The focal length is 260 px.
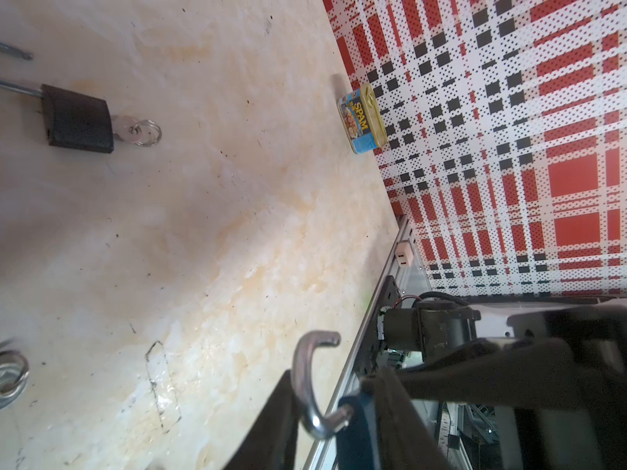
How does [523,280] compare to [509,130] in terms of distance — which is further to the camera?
[523,280]

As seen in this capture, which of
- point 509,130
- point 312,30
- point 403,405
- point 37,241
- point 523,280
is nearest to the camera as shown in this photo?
point 403,405

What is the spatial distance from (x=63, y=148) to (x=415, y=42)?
0.544 meters

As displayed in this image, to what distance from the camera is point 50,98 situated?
16.1 cm

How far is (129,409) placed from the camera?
17.8 centimetres

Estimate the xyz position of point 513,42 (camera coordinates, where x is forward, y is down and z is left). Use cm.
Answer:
(41.3, -30.4, -33.9)

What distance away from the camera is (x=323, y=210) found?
374mm

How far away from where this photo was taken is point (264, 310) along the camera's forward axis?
10.53 inches

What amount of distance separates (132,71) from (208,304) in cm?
17.3

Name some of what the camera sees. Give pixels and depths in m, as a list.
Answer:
- black padlock (77, 118): 0.168 m

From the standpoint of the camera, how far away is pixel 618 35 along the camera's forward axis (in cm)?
35.2

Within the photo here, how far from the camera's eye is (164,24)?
0.231 metres

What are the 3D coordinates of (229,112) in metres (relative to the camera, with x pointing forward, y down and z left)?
(0.269, -0.114, 0.082)

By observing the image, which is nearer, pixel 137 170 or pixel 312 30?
pixel 137 170

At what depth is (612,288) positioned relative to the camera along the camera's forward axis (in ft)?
1.703

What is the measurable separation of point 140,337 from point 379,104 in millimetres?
565

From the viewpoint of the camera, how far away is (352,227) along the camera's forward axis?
0.430 metres

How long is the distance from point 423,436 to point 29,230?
0.206 meters
